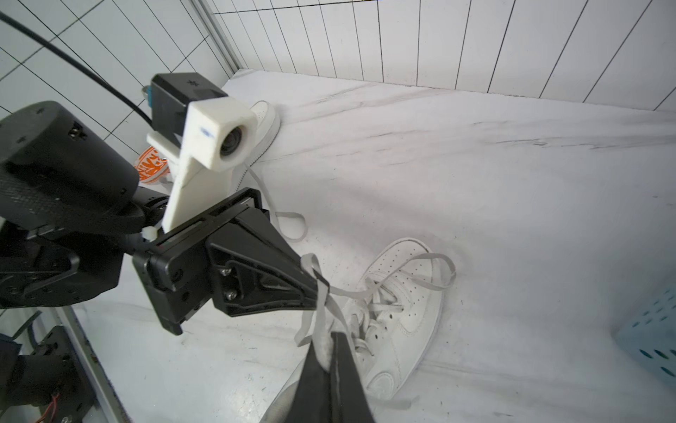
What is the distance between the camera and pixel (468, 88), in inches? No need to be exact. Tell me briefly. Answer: In this image, the depth of pixel (468, 88) is roughly 18 in.
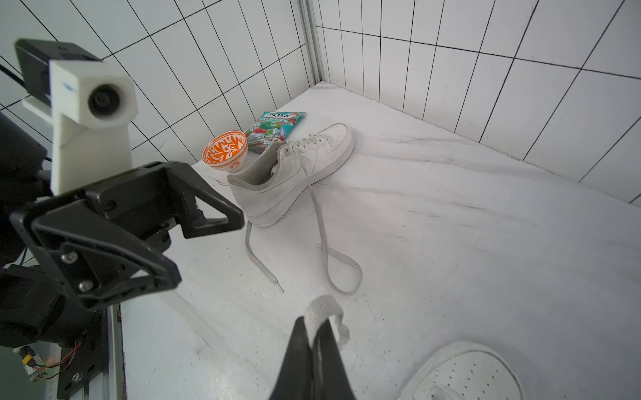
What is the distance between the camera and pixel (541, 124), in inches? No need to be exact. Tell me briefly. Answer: In this image, the depth of pixel (541, 124) is roughly 14 in.
